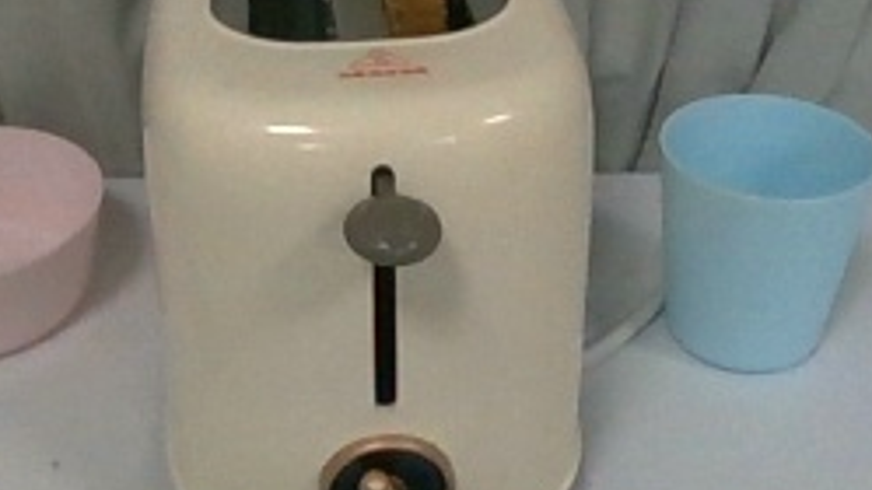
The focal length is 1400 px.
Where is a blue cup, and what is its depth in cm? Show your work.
Pixel: (775, 285)
Endpoints: (770, 96), (770, 369)
Apparent span = 369 - 96 = 273 px
True span ≈ 9.8 cm
Distance = focal length × true span / apparent span = 1400 × 9.8 / 273 = 50.3 cm
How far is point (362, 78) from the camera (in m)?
0.36
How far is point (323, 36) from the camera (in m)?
0.41
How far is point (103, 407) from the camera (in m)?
0.49
